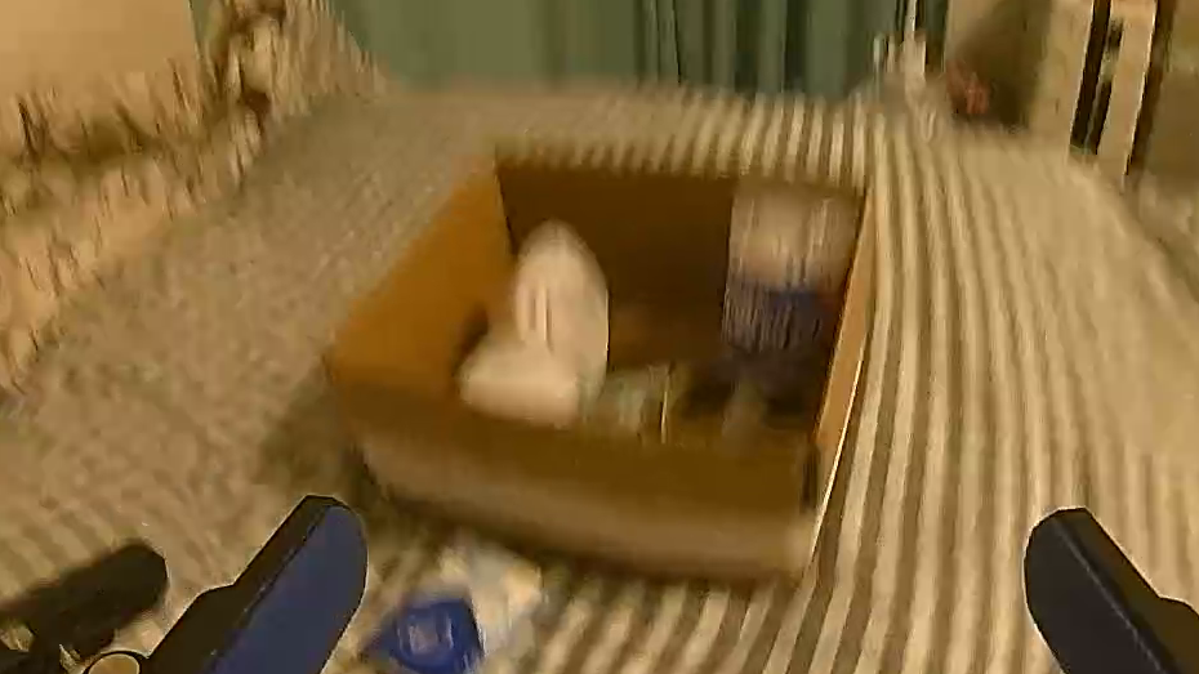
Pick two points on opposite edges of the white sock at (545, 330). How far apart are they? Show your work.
Actual size ≈ 6.1 cm
Opposite edges: (499, 306), (607, 362)
Size in pixels = √((607 - 499)² + (362 - 306)²) = 122 px
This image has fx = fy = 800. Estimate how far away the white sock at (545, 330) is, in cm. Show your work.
Depth = focal length × actual size / size in pixels = 800 × 6.1 / 122 = 40.0 cm
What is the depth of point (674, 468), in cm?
29.1
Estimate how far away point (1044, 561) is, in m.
0.10
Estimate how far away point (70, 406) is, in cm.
34.7
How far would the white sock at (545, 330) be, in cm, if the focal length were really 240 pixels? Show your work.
Depth = focal length × actual size / size in pixels = 240 × 6.1 / 122 = 12.0 cm
